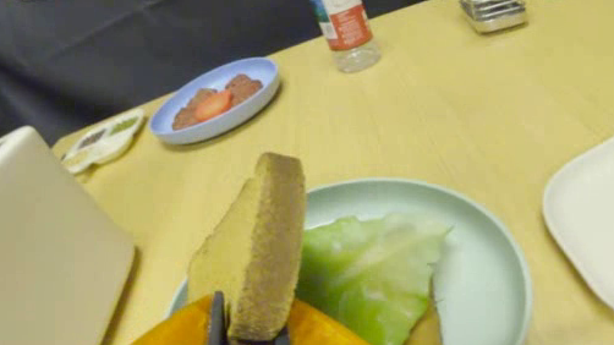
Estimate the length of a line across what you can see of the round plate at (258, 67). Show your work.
Real size ≈ 20.9 cm
Opposite edges: (153, 131), (278, 73)
Size in the image = √((278 − 153)² + (131 − 73)²) = 138 px
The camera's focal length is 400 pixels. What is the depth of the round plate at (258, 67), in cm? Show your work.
Distance from the camera = focal length × real size / size in the image = 400 × 20.9 / 138 = 60.6 cm
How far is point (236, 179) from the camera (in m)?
0.40
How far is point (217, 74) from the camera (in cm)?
65.8
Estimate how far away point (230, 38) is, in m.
0.82
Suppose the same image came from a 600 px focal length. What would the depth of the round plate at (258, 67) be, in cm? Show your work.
Distance from the camera = focal length × real size / size in the image = 600 × 20.9 / 138 = 90.9 cm
